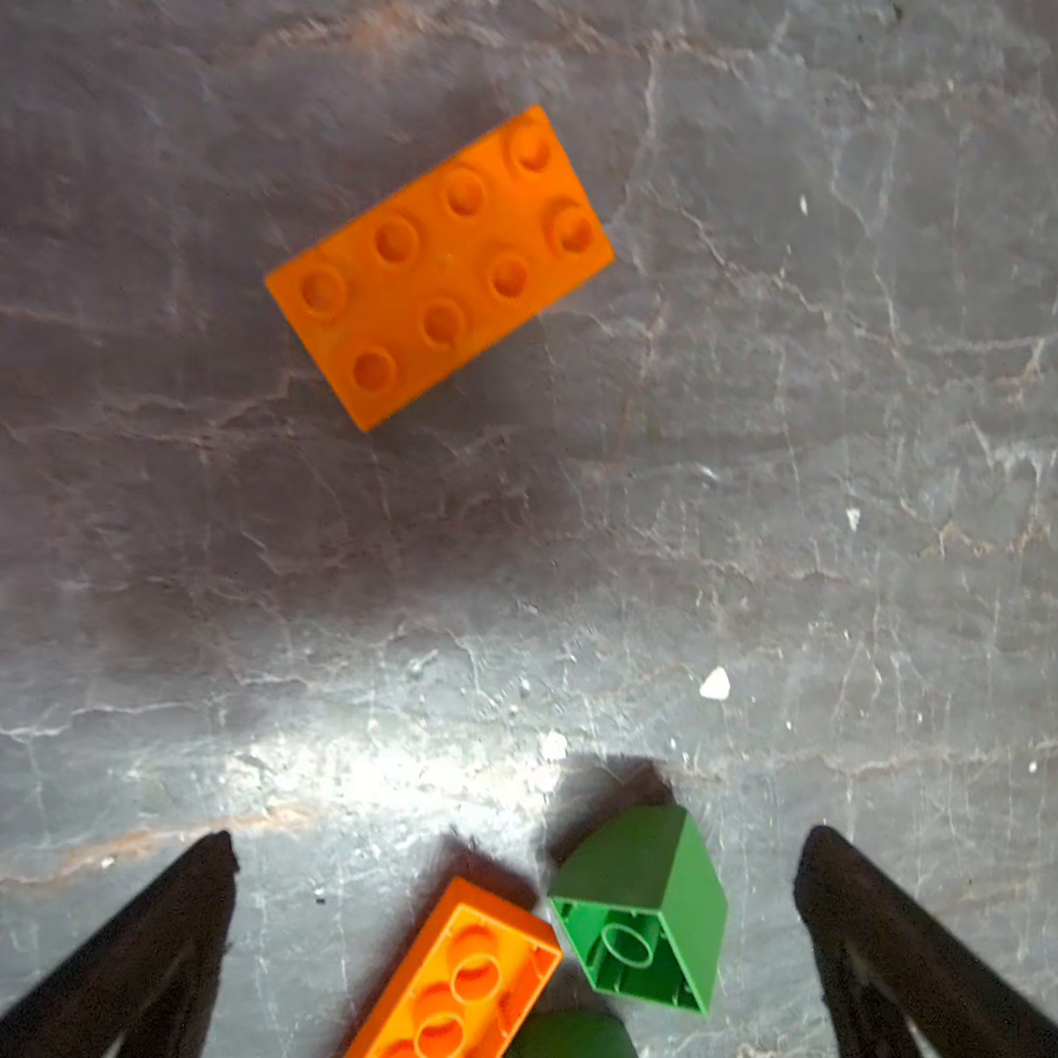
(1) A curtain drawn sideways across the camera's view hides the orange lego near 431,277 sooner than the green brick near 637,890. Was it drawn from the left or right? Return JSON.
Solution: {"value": "left"}
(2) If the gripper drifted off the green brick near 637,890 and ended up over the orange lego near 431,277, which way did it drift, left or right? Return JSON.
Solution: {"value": "left"}
